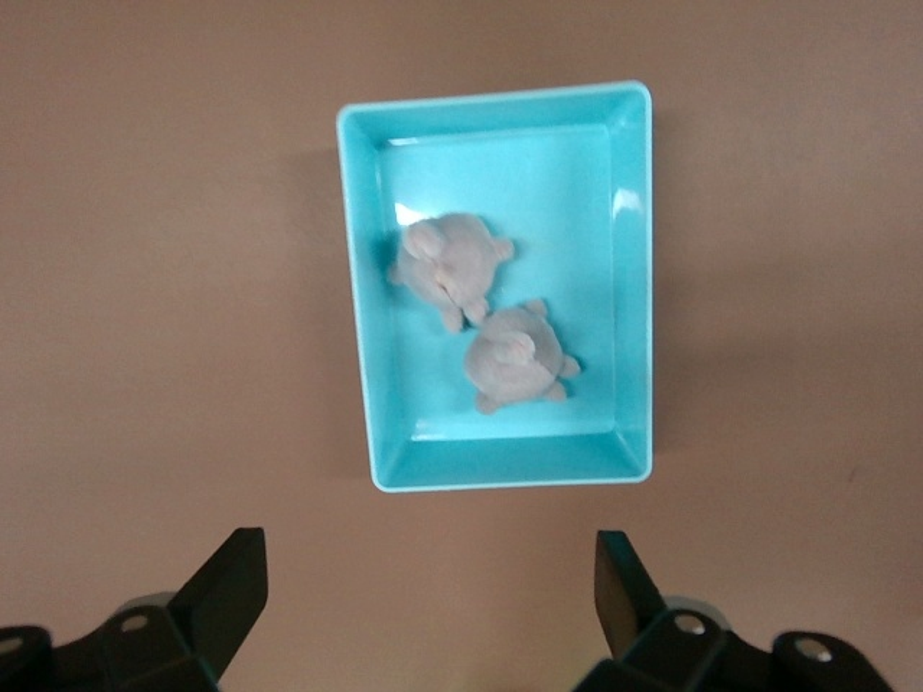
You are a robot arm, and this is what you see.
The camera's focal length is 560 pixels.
### In order to align with the blue container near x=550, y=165, should the arm translate left or right?
right

### In 3D, how far are the fingertips from the small grey plush toy near x=517, y=361?
approx. 0.319 m

### How much distance separates the camera from the blue container?
approx. 0.530 m

### Where is the blue container vertically relative to where my hand is pointing, in the wrist camera image?
up 0.207 m

